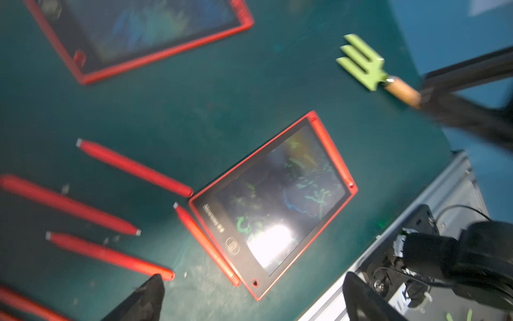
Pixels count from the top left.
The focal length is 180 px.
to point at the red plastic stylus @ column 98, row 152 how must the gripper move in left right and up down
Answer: left 6.1 in; up 1.0 in
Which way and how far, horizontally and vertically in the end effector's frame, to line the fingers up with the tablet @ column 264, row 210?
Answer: right 0.6 in; down 2.3 in
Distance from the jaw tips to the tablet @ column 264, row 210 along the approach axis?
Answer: 5.1 in
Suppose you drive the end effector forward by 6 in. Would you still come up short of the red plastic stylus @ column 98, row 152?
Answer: no
